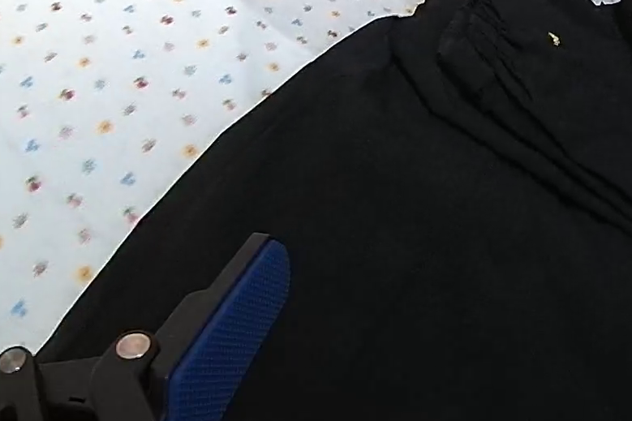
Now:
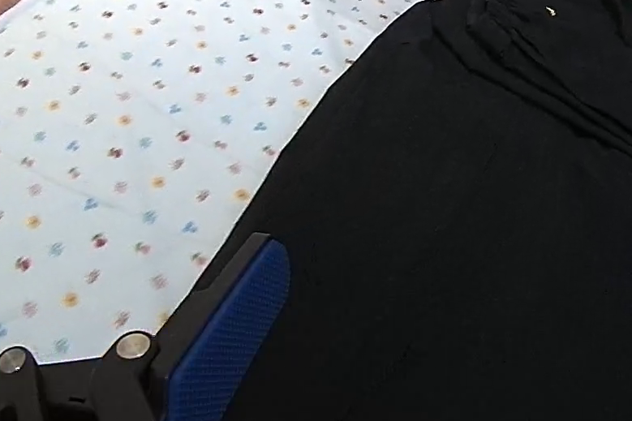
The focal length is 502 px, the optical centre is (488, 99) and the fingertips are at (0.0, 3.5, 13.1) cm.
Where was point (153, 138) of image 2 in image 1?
[0, 182]
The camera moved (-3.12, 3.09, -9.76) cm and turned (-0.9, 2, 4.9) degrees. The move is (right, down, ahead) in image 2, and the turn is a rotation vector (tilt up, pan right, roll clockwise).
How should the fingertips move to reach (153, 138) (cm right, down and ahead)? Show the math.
Match in image 1: (0, 182)
Lens distortion: too large to triangulate
Depth ~ 22.7 cm
Right of the camera ~ -18.1 cm
Down from the camera ~ 2.1 cm
From the fingertips = (right, down, depth) - fingertips = (-18.1, 2.1, 22.7) - (0.0, 3.5, 13.1) = (-18.1, -1.4, 9.6) cm
Between the fingers? no
